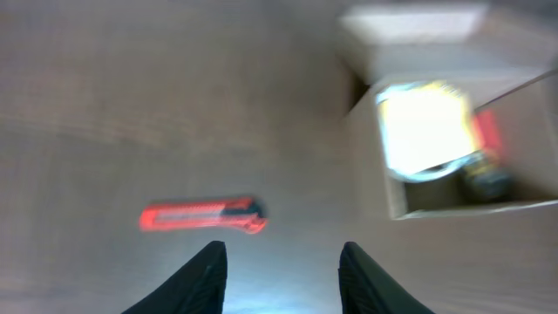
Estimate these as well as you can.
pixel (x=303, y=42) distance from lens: 40.1cm
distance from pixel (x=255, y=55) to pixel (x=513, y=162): 35.3cm
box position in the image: (x=453, y=201)
